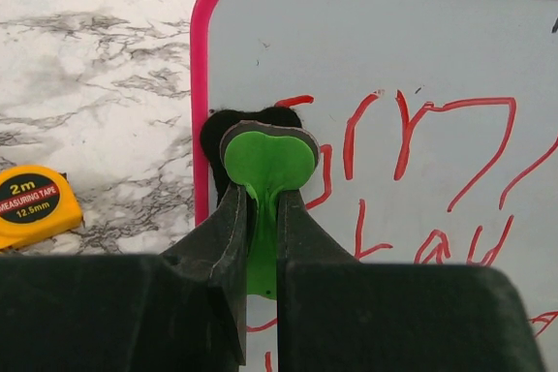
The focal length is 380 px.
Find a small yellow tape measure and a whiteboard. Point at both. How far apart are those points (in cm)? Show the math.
Small yellow tape measure: pixel (28, 204), depth ~ 26.6 cm
Whiteboard: pixel (438, 83), depth ~ 15.1 cm
Gap in the image plane ~ 25.2 cm
Depth gap = 26.6 - 15.1 = 11.5 cm
Total distance = sqrt(gap in the image plane**2 + depth gap**2) = sqrt(25.2**2 + 11.5**2) = 27.7 cm
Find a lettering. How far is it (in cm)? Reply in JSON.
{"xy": [410, 124], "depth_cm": 15.7}
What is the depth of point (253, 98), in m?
0.137
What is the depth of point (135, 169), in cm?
33.8
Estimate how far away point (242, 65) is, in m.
0.131
